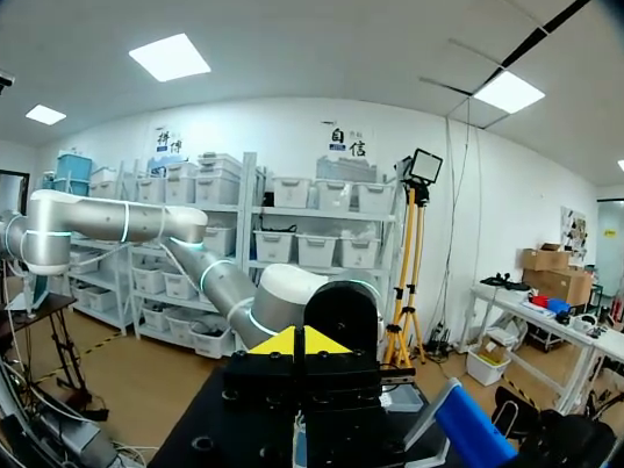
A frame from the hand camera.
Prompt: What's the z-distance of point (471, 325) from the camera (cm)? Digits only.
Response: 237

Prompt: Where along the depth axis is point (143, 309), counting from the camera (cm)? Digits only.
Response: 192

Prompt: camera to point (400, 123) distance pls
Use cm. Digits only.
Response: 232

